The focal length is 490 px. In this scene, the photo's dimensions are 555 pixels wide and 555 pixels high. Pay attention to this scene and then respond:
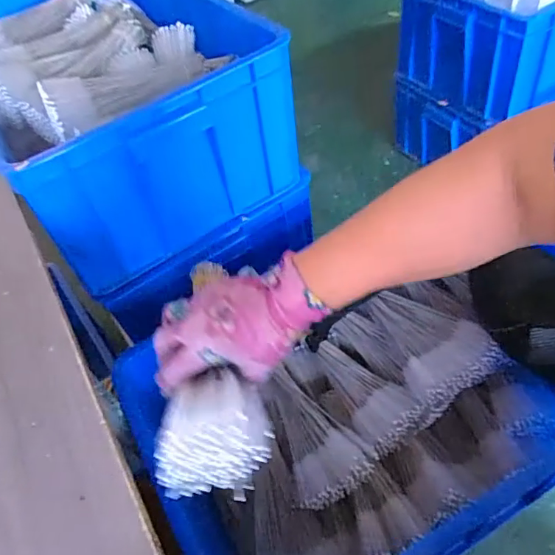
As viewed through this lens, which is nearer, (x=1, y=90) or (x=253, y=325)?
(x=253, y=325)

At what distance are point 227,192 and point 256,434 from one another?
480mm

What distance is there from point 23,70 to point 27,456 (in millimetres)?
629

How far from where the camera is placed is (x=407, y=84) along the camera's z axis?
1.315 metres

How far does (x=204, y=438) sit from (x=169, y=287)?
460mm

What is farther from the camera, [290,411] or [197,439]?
[290,411]

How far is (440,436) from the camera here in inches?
25.43

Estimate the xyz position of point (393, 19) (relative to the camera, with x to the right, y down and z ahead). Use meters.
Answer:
(0.408, -0.905, 1.812)

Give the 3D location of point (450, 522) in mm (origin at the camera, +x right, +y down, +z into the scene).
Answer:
(210, 298, 584)

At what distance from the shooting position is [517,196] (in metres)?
0.307

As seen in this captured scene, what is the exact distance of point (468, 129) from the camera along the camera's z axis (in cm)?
124.4

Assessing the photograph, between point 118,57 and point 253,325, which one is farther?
point 118,57

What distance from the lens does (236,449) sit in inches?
14.18

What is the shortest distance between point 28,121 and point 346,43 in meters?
1.287

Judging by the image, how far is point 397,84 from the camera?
132.9cm

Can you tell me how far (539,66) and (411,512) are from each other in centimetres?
96.1

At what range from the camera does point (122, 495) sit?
0.353 m

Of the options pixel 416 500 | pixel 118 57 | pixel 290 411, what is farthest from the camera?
pixel 118 57

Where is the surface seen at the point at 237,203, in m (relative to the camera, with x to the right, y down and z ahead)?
(-0.063, -0.116, 0.790)

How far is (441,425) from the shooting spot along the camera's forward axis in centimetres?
65.3

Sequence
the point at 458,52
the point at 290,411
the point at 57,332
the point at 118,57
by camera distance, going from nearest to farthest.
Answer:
the point at 57,332
the point at 290,411
the point at 118,57
the point at 458,52

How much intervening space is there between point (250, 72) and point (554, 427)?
1.999 feet

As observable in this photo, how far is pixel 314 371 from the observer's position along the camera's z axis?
2.479 ft
